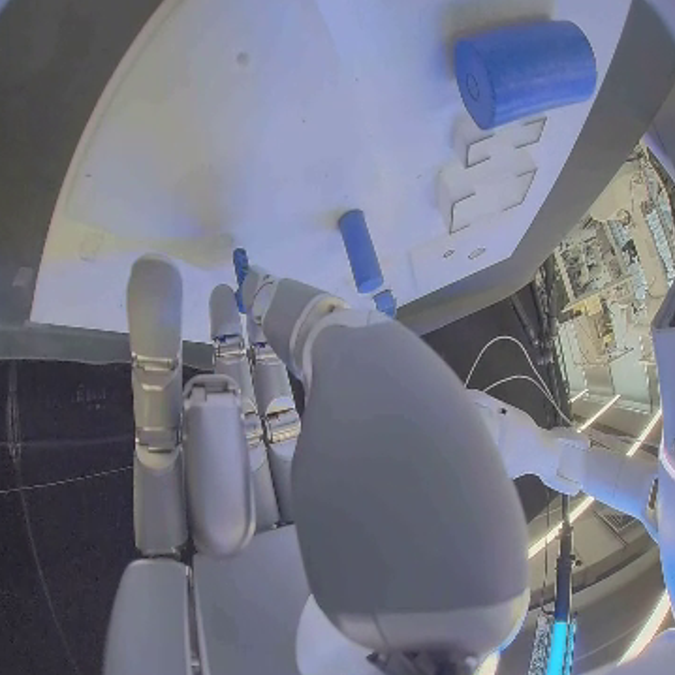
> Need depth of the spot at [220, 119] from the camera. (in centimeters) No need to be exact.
Maybe 8cm.
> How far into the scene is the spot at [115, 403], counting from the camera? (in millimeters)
Close to 541mm.
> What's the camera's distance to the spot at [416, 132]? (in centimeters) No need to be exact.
The depth is 12cm.
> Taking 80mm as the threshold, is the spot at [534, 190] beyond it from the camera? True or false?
true
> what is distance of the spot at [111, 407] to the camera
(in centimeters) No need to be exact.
Estimated at 53cm.
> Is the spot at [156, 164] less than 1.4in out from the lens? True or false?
false
